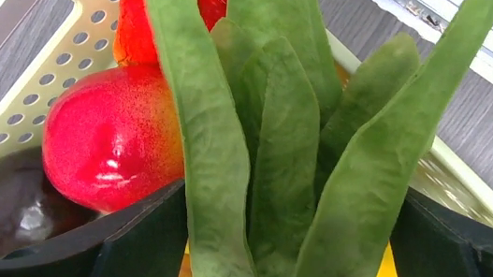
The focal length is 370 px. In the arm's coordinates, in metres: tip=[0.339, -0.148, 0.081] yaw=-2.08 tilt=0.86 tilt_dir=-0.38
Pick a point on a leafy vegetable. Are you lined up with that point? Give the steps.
Leafy vegetable: pixel (278, 149)
Going straight down, the gripper lands at: (287, 187)
Offset right in the picture ~ 0.003 m
Offset up in the picture ~ 0.017 m
Picture right, in the arm's axes = (cos(yaw), sin(yaw)) = (cos(-2.08), sin(-2.08)) = (-0.487, -0.873)
Picture up, in the arm's axes = (-sin(yaw), cos(yaw)) = (0.873, -0.487)
Move = offset right * picture right + offset up * picture up = 0.003 * (-0.487, -0.873) + 0.017 * (0.873, -0.487) = (0.013, -0.011) m
New position = tip + move = (0.339, -0.148) + (0.013, -0.011) = (0.352, -0.159) m
Length of the move = sqrt(0.013**2 + (-0.011)**2) = 0.017 m
Lined up (within 0.02 m)? 0.017 < 0.02, so yes
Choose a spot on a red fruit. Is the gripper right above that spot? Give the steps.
Red fruit: pixel (110, 139)
Going straight down, the gripper lands at: (287, 187)
Offset right in the picture ~ -0.076 m
Offset up in the picture ~ 0.019 m
Picture right, in the arm's axes = (cos(yaw), sin(yaw)) = (cos(-2.08), sin(-2.08)) = (-0.487, -0.873)
Picture up, in the arm's axes = (-sin(yaw), cos(yaw)) = (0.873, -0.487)
Move = offset right * picture right + offset up * picture up = -0.076 * (-0.487, -0.873) + 0.019 * (0.873, -0.487) = (0.054, 0.057) m
New position = tip + move = (0.339, -0.148) + (0.054, 0.057) = (0.393, -0.091) m
Length of the move = sqrt(0.054**2 + 0.057**2) = 0.079 m
Lined up (within 0.02 m)? 0.079 >= 0.02, so no
